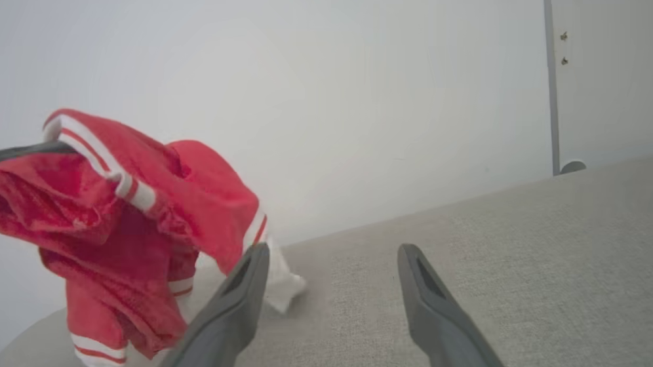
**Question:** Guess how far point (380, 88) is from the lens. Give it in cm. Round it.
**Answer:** I'd estimate 48 cm.

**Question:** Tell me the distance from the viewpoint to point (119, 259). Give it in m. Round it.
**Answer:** It's about 0.19 m away.

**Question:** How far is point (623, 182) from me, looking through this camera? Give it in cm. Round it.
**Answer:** Maybe 31 cm.

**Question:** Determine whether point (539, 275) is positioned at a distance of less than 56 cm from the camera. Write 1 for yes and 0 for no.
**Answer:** 1

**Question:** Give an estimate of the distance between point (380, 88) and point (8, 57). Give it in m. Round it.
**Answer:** That's roughly 0.58 m.

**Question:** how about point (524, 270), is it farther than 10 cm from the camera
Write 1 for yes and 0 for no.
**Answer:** 1

